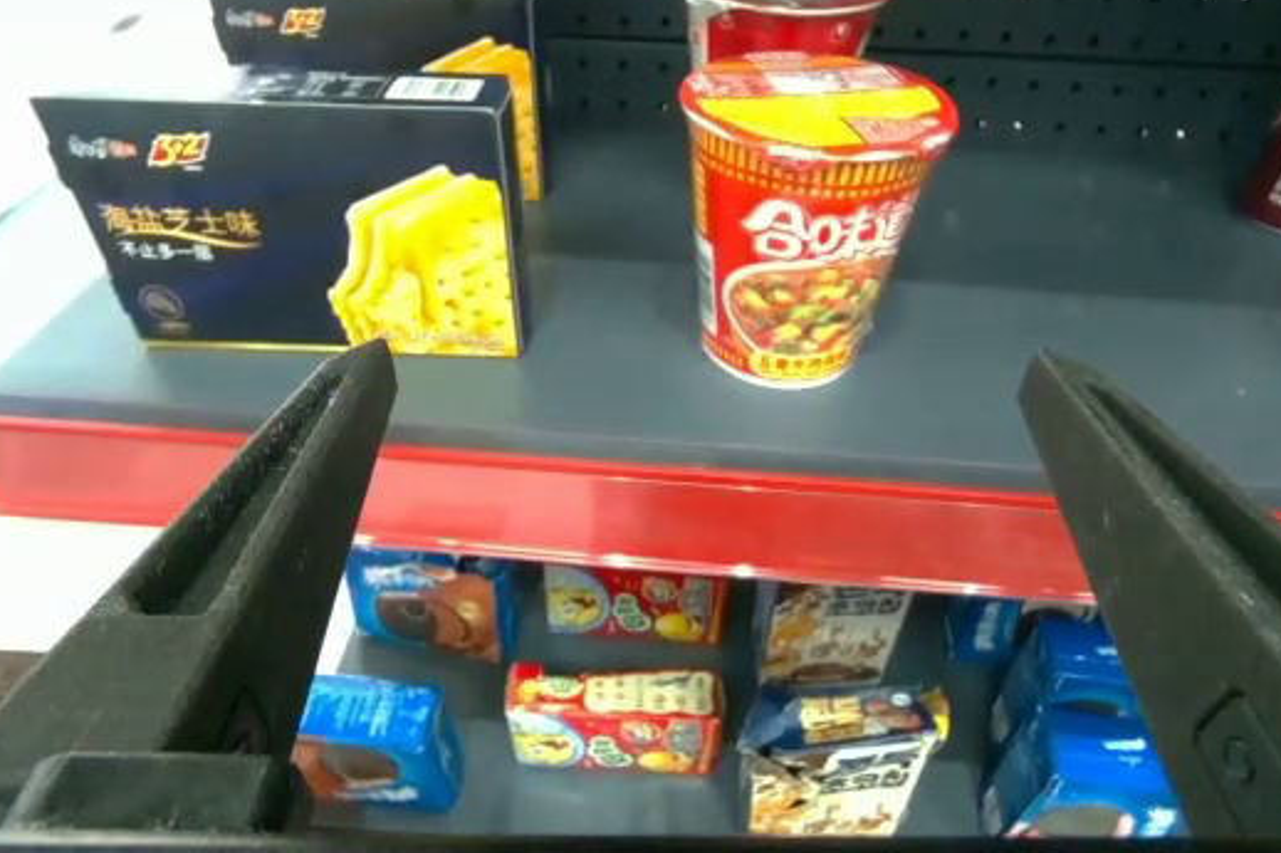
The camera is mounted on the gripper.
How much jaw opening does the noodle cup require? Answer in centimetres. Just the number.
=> 7.3
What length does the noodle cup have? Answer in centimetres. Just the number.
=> 11.2
